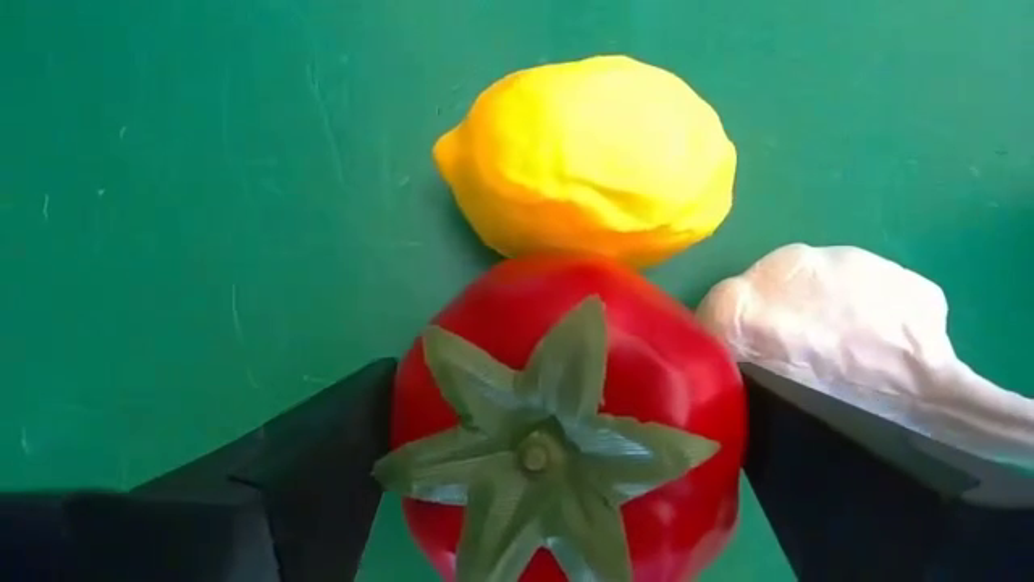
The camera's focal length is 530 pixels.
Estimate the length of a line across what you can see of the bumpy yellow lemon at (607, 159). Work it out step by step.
Real size ≈ 7.1 cm
Endpoints: (433, 146), (736, 169)
Size in pixels = √((736 − 433)² + (169 − 146)²) = 304 px
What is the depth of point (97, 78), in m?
0.143
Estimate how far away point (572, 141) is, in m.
0.106
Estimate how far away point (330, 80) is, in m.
0.150
